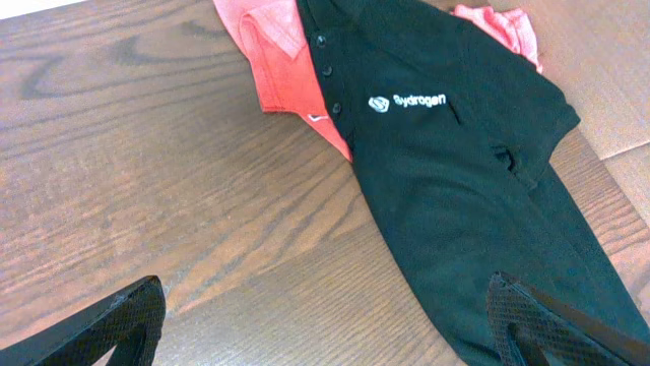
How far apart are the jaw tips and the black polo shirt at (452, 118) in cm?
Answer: 31.4cm
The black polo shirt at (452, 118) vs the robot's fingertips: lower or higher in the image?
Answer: higher
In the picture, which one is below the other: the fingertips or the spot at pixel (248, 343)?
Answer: the spot at pixel (248, 343)
